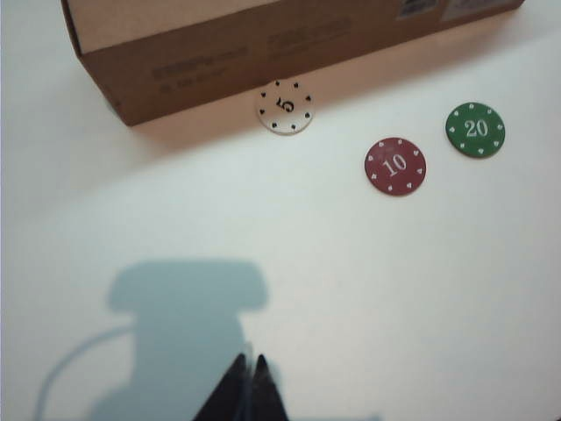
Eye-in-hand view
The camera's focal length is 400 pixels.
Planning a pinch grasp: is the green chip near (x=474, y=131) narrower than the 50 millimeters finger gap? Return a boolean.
true
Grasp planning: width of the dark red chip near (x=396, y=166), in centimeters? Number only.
3.9
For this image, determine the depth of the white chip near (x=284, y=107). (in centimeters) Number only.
26.0
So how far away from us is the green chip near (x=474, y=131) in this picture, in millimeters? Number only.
264
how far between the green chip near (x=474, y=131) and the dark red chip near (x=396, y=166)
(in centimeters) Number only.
5.9
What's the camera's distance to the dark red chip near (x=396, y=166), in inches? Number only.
10.1
